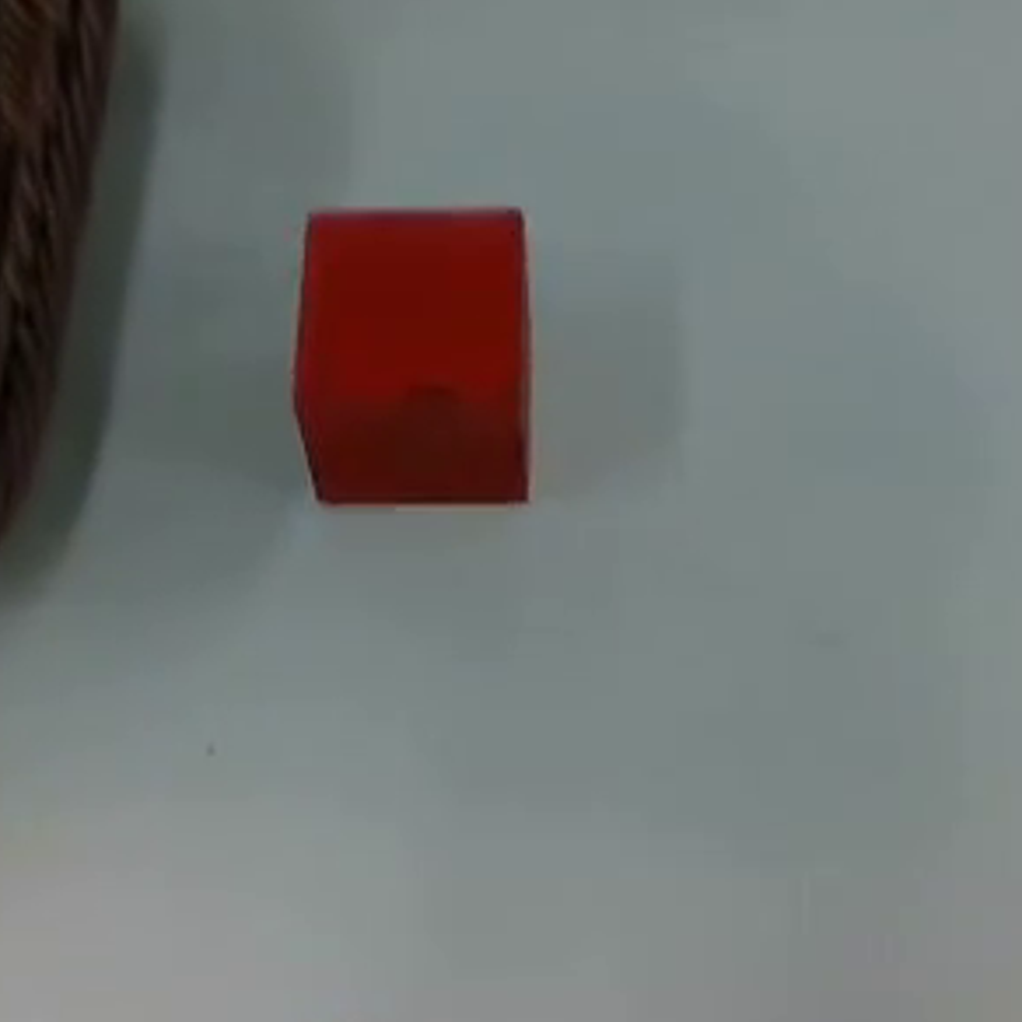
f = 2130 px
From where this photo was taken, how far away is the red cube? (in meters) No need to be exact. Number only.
0.45

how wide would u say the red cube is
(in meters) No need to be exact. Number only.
0.05

